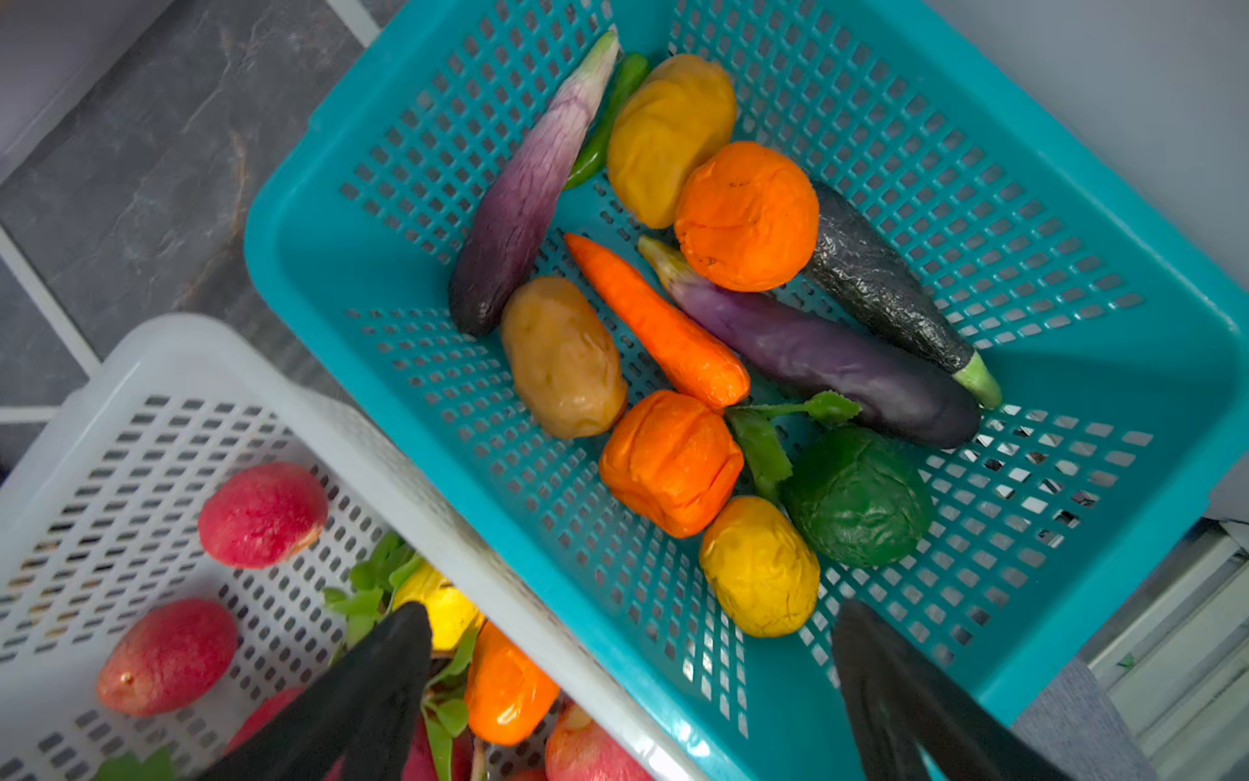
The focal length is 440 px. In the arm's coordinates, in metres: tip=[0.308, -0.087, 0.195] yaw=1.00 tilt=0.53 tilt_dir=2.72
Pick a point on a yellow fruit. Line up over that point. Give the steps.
Yellow fruit: at (760, 565)
Going straight down, the gripper lands at: (647, 501)
Error right in the picture ~ 0.052 m
Error up in the picture ~ -0.026 m
Picture right, in the arm's axes = (cos(yaw), sin(yaw)) = (cos(1.00), sin(1.00)) = (0.540, 0.841)
Picture up, in the arm's axes = (-sin(yaw), cos(yaw)) = (-0.841, 0.540)
Move = error right * picture right + error up * picture up = 0.052 * (0.540, 0.841) + (-0.026) * (-0.841, 0.540) = (0.050, 0.030) m
New position = tip + move = (0.308, -0.087) + (0.050, 0.030) = (0.358, -0.057) m
Distance to move = sqrt(0.050**2 + 0.030**2) = 0.058 m
Lined up to begin with (within 0.02 m)? 0.058 >= 0.02, so no
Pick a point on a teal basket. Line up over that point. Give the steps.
Teal basket: at (1013, 202)
Going straight down, the gripper lands at: (647, 501)
Error right in the picture ~ 0.160 m
Error up in the picture ~ 0.124 m
Picture right, in the arm's axes = (cos(yaw), sin(yaw)) = (cos(1.00), sin(1.00)) = (0.540, 0.841)
Picture up, in the arm's axes = (-sin(yaw), cos(yaw)) = (-0.841, 0.540)
Move = error right * picture right + error up * picture up = 0.160 * (0.540, 0.841) + 0.124 * (-0.841, 0.540) = (-0.018, 0.202) m
New position = tip + move = (0.308, -0.087) + (-0.018, 0.202) = (0.290, 0.115) m
Distance to move = sqrt((-0.018)**2 + 0.202**2) = 0.203 m
Lined up to begin with (within 0.02 m)? 0.203 >= 0.02, so no
